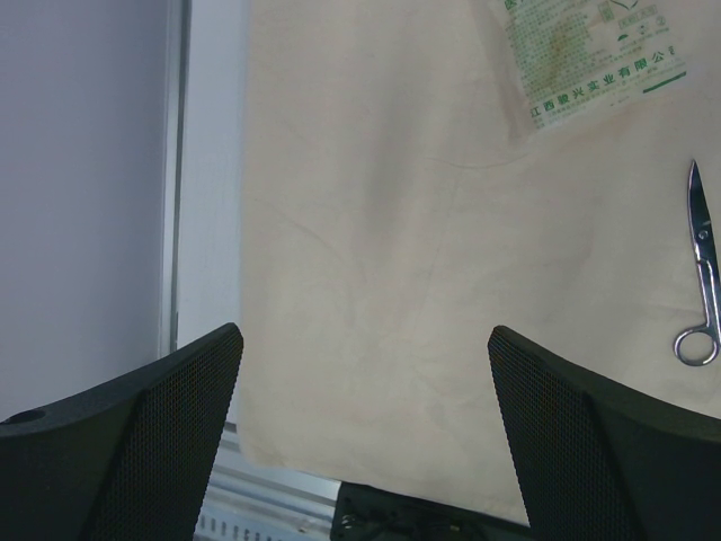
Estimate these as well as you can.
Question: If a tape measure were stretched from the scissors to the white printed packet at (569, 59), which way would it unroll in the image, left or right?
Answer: left

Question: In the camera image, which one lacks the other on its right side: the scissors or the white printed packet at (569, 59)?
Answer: the scissors

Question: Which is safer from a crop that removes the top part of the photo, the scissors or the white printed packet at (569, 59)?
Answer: the scissors

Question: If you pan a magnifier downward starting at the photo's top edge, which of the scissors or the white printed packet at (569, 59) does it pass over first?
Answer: the white printed packet

